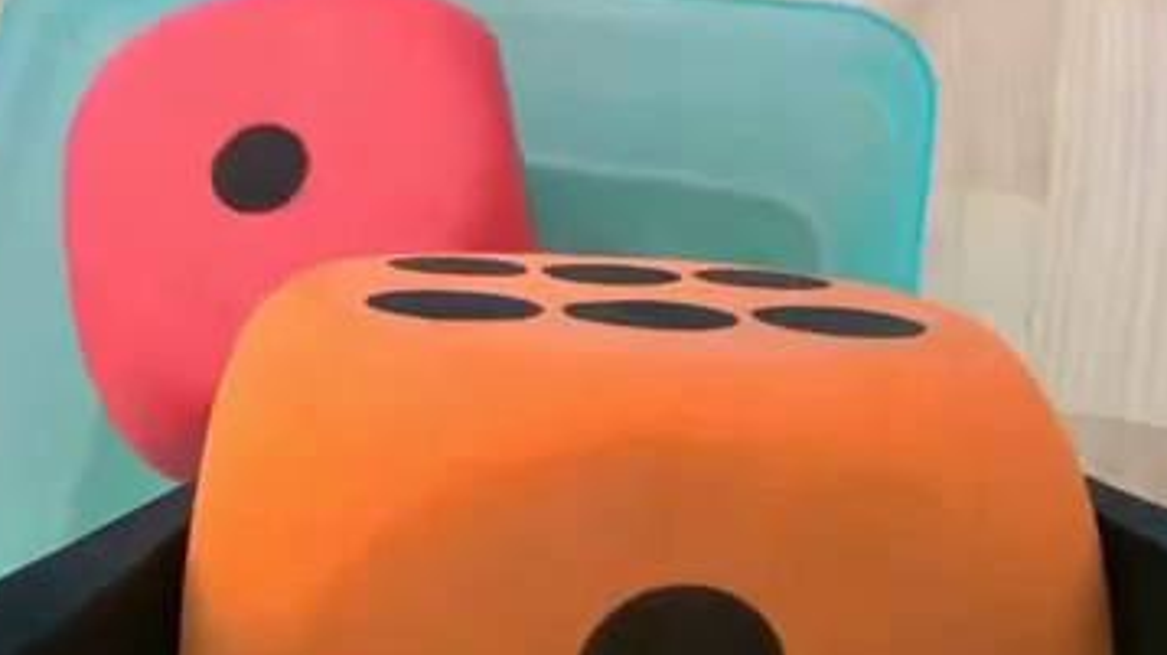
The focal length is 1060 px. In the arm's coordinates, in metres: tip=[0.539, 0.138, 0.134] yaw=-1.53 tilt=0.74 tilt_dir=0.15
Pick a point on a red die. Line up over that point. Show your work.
Red die: at (281, 184)
Spot straight below the gripper: (631, 507)
Gap right in the picture ≈ -0.054 m
Gap up in the picture ≈ 0.059 m
Picture right, in the arm's axes = (cos(yaw), sin(yaw)) = (cos(-1.53), sin(-1.53)) = (0.041, -0.999)
Picture up, in the arm's axes = (-sin(yaw), cos(yaw)) = (0.999, 0.041)
Move = gap right * picture right + gap up * picture up = -0.054 * (0.041, -0.999) + 0.059 * (0.999, 0.041) = (0.057, 0.056) m
New position = tip + move = (0.539, 0.138) + (0.057, 0.056) = (0.596, 0.194) m
Length of the move = sqrt(0.057^2 + 0.056^2) = 0.080 m
Lined up to begin with (within 0.02 m)? 0.080 >= 0.02, so no
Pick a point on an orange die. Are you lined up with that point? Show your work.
Orange die: at (656, 575)
Spot straight below the gripper: (631, 507)
Gap right in the picture ≈ 0.002 m
Gap up in the picture ≈ -0.011 m
Picture right, in the arm's axes = (cos(yaw), sin(yaw)) = (cos(-1.53), sin(-1.53)) = (0.041, -0.999)
Picture up, in the arm's axes = (-sin(yaw), cos(yaw)) = (0.999, 0.041)
Move = gap right * picture right + gap up * picture up = 0.002 * (0.041, -0.999) + (-0.011) * (0.999, 0.041) = (-0.011, -0.002) m
New position = tip + move = (0.539, 0.138) + (-0.011, -0.002) = (0.528, 0.136) m
Length of the move = sqrt((-0.011)^2 + (-0.002)^2) = 0.011 m
Lined up (within 0.02 m)? 0.011 < 0.02, so yes
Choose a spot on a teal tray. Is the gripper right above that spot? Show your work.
Teal tray: at (885, 86)
Spot straight below the gripper: (631, 507)
Gap right in the picture ≈ 0.064 m
Gap up in the picture ≈ 0.128 m
Picture right, in the arm's axes = (cos(yaw), sin(yaw)) = (cos(-1.53), sin(-1.53)) = (0.041, -0.999)
Picture up, in the arm's axes = (-sin(yaw), cos(yaw)) = (0.999, 0.041)
Move = gap right * picture right + gap up * picture up = 0.064 * (0.041, -0.999) + 0.128 * (0.999, 0.041) = (0.130, -0.059) m
New position = tip + move = (0.539, 0.138) + (0.130, -0.059) = (0.669, 0.079) m
Length of the move = sqrt(0.130^2 + (-0.059)^2) = 0.143 m
Lined up (within 0.02 m)? 0.143 >= 0.02, so no
